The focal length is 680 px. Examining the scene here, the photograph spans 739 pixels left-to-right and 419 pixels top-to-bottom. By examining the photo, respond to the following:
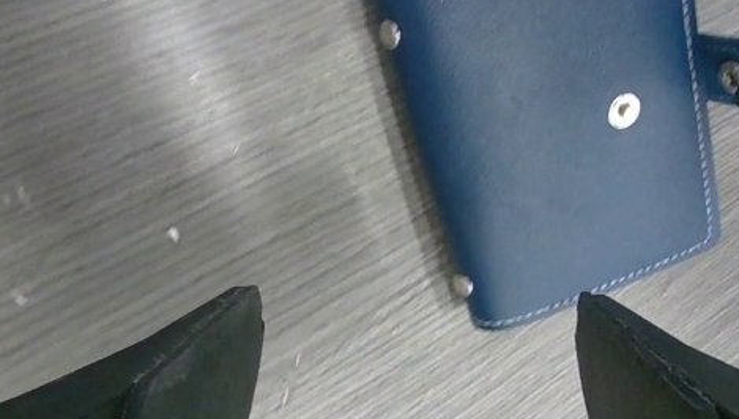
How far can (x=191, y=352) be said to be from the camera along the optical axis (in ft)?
0.36

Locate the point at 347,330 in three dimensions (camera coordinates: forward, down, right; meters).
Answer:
(0.193, 0.034, -0.006)

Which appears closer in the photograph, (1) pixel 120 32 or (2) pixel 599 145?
(1) pixel 120 32

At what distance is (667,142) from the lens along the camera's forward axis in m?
0.18

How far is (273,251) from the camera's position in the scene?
0.18 meters

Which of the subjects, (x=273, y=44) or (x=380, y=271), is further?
(x=380, y=271)

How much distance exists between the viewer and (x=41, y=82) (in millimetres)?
145

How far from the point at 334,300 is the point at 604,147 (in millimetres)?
85

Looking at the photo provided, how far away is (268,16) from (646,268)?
127mm

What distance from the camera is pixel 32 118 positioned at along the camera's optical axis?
0.480 ft

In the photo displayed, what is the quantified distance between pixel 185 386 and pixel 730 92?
0.17 m

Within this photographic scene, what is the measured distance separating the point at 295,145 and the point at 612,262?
0.313ft

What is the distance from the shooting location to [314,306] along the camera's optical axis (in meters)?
0.19

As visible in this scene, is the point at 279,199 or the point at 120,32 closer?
the point at 120,32

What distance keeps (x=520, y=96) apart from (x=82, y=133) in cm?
10.3

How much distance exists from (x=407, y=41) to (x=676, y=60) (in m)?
0.08

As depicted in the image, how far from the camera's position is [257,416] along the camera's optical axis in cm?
18.8

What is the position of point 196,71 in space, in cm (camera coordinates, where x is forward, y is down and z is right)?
(15.8, -3.1, -3.9)

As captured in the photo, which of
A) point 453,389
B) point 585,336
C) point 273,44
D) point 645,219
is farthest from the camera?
point 453,389

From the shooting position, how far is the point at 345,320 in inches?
7.57

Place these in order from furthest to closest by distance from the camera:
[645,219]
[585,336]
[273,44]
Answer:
[645,219], [273,44], [585,336]

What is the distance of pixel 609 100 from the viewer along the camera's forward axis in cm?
17.8

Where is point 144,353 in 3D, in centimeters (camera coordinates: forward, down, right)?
(10.8, 2.2, -3.5)
